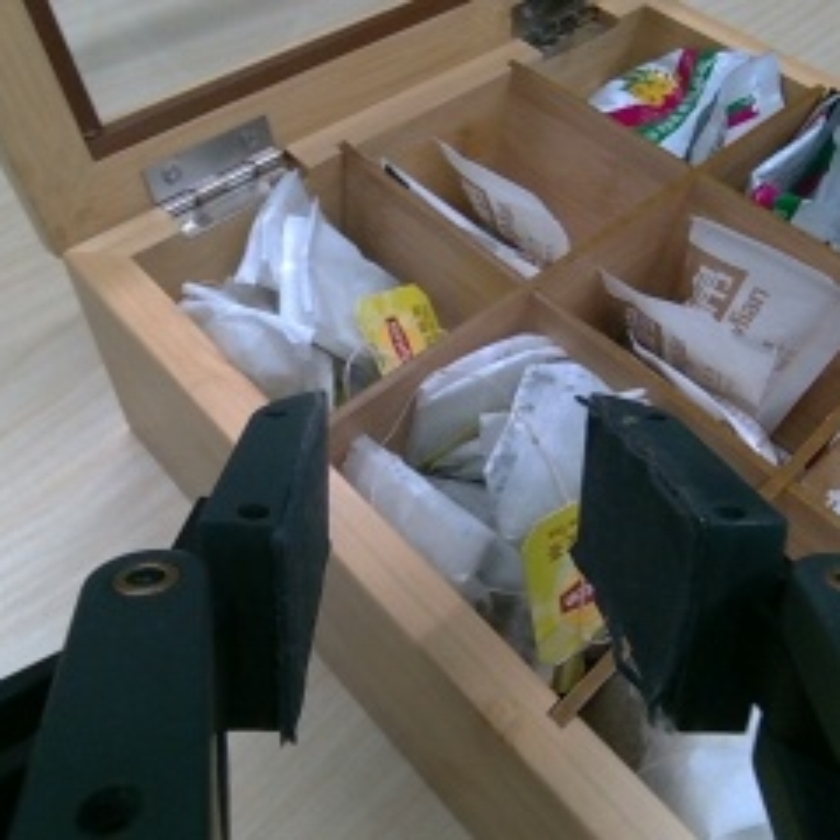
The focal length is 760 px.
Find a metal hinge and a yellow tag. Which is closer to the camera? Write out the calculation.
Metal hinge: pixel (222, 173), depth ~ 20.3 cm
Yellow tag: pixel (561, 600), depth ~ 14.2 cm
Comparison: 14.2 < 20.3
Closer to the camera: yellow tag
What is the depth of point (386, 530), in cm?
14.3
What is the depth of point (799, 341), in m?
0.204
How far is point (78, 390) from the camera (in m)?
0.251
